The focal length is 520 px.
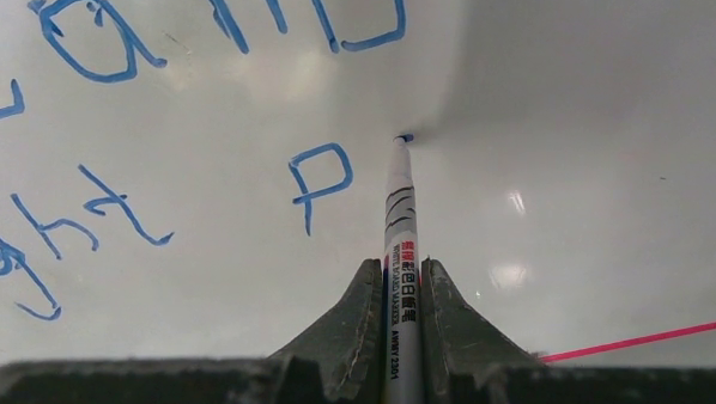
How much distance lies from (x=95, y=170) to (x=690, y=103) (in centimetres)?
23.1

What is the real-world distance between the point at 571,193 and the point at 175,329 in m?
0.20

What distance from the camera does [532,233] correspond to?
0.23 metres

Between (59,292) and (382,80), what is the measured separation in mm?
183

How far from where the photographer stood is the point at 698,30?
169 millimetres

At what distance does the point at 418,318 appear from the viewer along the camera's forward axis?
0.11 m

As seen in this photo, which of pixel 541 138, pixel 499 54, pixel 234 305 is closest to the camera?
pixel 499 54

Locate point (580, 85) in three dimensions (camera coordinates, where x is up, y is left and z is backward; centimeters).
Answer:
(4.3, -8.2, -18.4)

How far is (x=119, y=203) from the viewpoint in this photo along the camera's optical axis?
21.8 cm

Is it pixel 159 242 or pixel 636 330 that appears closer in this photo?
pixel 159 242

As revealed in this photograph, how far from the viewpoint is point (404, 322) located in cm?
11.0

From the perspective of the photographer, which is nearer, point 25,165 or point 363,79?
point 363,79

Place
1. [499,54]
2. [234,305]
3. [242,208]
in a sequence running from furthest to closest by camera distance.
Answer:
[234,305] > [242,208] > [499,54]

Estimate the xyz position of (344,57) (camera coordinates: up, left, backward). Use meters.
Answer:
(0.049, 0.004, -0.179)

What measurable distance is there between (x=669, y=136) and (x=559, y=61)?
62 millimetres

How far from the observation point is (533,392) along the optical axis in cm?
3.1

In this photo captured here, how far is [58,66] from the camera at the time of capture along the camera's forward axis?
7.16 inches

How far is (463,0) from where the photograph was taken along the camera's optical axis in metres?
0.17

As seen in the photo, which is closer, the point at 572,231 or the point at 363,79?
the point at 363,79

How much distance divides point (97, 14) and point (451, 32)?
11.4cm

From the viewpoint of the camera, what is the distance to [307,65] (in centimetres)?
18.1

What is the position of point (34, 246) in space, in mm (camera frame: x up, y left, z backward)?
(-19, 138, -233)
